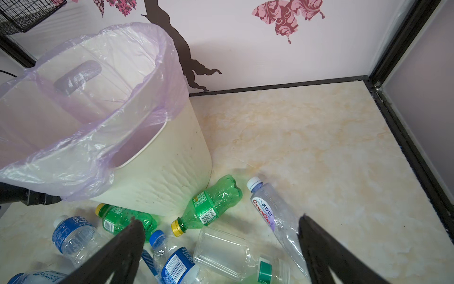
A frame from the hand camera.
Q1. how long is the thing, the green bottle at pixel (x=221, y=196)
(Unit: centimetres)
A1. I make the green bottle at pixel (x=221, y=196) about 15.7 cm.

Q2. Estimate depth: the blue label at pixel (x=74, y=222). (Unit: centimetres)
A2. The blue label at pixel (x=74, y=222) sits about 37.5 cm away.

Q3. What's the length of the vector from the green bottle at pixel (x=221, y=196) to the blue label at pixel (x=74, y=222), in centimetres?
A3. About 35.5 cm, straight-line.

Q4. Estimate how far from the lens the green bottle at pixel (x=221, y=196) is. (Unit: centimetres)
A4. Roughly 33.3 cm.

